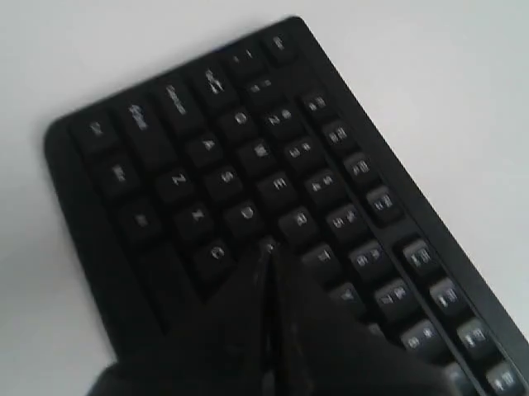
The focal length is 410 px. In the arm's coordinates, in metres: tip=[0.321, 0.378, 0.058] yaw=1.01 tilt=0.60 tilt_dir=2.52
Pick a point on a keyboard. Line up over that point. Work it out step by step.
Keyboard: at (246, 146)
Spot straight below the gripper: (260, 292)
Offset right in the picture ≈ -0.007 m
Offset up in the picture ≈ 0.063 m
Picture right, in the arm's axes = (cos(yaw), sin(yaw)) = (cos(1.01), sin(1.01)) = (0.532, 0.847)
Picture up, in the arm's axes = (-sin(yaw), cos(yaw)) = (-0.847, 0.532)
Move = offset right * picture right + offset up * picture up = -0.007 * (0.532, 0.847) + 0.063 * (-0.847, 0.532) = (-0.057, 0.028) m
New position = tip + move = (0.321, 0.378) + (-0.057, 0.028) = (0.264, 0.406) m
Length of the move = sqrt((-0.057)^2 + 0.028^2) = 0.064 m
Lined up before moving (within 0.02 m)? 0.064 >= 0.02, so no
